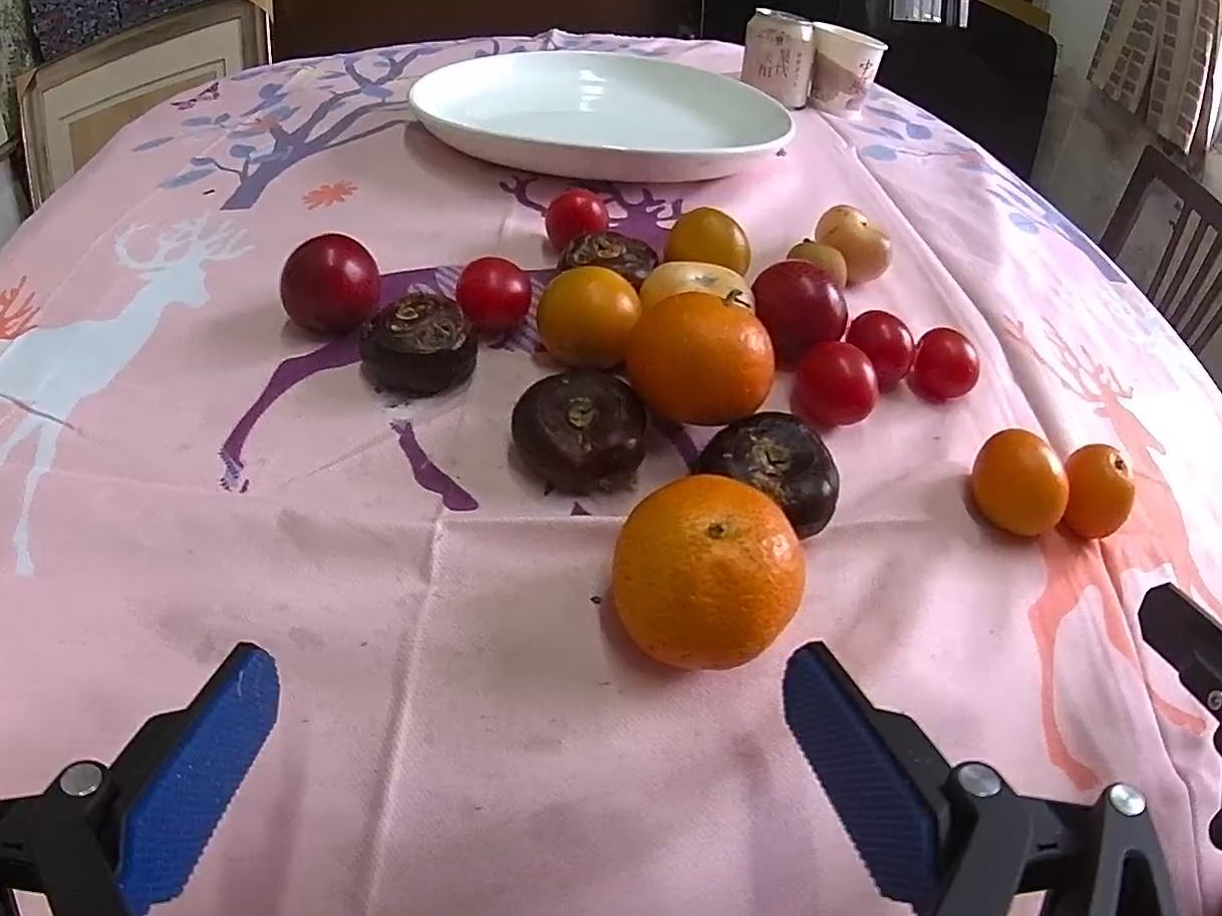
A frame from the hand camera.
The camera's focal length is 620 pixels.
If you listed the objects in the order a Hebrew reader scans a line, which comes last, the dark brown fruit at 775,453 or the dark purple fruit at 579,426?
The dark purple fruit

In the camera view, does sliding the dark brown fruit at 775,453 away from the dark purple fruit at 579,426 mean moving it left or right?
Right

